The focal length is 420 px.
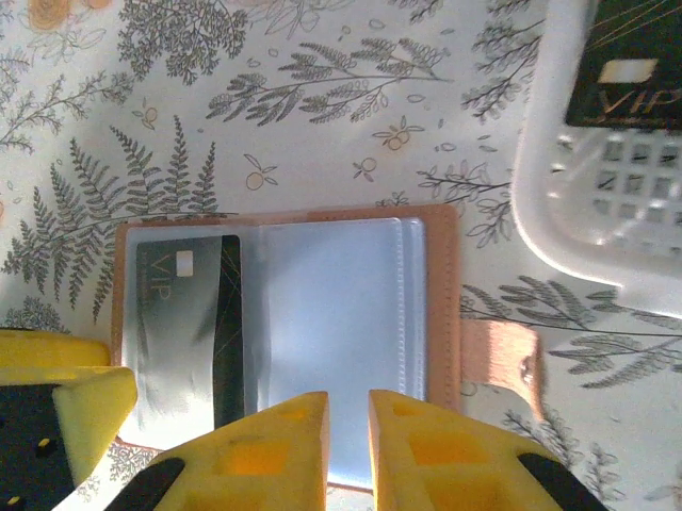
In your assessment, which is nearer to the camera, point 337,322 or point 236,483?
point 236,483

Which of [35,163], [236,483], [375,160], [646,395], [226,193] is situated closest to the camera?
[236,483]

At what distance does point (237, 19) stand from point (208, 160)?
0.067 m

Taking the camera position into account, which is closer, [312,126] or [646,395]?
[646,395]

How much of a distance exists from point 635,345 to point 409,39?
13.4 centimetres

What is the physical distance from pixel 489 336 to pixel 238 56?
0.162m

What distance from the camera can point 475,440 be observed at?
6.9 centimetres

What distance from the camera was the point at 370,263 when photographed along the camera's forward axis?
0.154 metres

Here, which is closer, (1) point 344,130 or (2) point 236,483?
(2) point 236,483

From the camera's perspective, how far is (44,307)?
0.225m

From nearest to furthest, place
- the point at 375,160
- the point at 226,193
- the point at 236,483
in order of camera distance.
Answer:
the point at 236,483
the point at 375,160
the point at 226,193

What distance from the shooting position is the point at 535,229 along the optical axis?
0.102 metres

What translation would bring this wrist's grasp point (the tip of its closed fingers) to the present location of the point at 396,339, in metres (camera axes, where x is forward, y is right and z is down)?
(0.056, 0.018, -0.006)

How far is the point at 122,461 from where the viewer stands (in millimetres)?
197

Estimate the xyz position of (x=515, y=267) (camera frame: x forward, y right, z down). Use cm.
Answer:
(14.2, 5.8, 0.4)

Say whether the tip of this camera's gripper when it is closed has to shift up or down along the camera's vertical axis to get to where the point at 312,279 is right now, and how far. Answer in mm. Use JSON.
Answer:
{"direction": "up", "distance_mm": 26}

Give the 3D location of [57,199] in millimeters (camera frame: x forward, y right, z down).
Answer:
(228, -159, -31)

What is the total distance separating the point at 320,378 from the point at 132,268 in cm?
10.0

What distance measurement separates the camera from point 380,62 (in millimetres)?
165

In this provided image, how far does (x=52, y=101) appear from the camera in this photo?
23.5cm

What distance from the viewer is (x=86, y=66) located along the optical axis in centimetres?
22.7

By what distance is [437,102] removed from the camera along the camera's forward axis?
0.511ft

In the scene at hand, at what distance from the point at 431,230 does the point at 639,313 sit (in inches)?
2.76

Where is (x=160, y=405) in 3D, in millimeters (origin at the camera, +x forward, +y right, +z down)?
(175, -78, 64)

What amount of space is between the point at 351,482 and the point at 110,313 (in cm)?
14.2

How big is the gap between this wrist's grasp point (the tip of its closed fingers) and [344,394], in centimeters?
6.0

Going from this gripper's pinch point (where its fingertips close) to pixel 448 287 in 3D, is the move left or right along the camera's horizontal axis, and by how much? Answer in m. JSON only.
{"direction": "right", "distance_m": 0.036}
